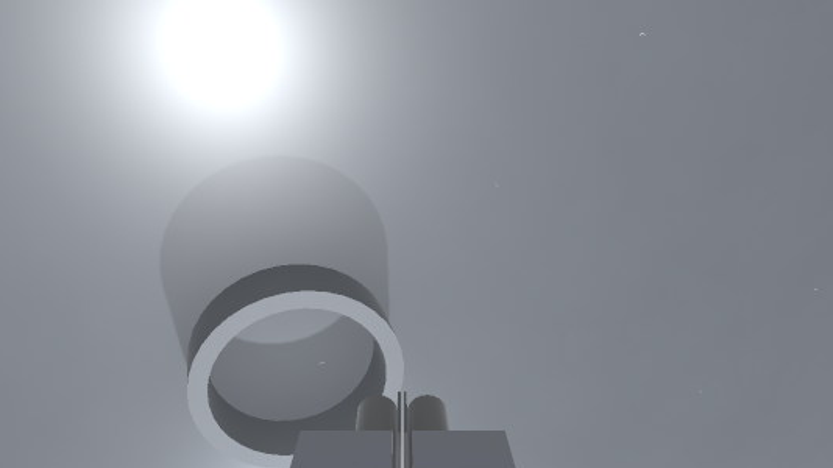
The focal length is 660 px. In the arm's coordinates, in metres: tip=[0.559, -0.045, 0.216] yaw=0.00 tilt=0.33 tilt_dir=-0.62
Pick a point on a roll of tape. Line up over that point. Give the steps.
Roll of tape: pixel (258, 303)
Going straight down, the gripper lands at: (319, 228)
Offset right in the picture ≈ -0.029 m
Offset up in the picture ≈ -0.018 m
Picture right, in the arm's axes = (cos(yaw), sin(yaw)) = (cos(0.00), sin(0.00)) = (1.000, 0.000)
Picture up, in the arm's axes = (-sin(yaw), cos(yaw)) = (0.000, 1.000)
Move = offset right * picture right + offset up * picture up = -0.029 * (1.000, 0.000) + (-0.018) * (0.000, 1.000) = (-0.029, -0.018) m
New position = tip + move = (0.559, -0.045) + (-0.029, -0.018) = (0.530, -0.063) m
Length of the move = sqrt((-0.029)^2 + (-0.018)^2) = 0.034 m
Already lined up (within 0.02 m)? 0.034 >= 0.02, so no
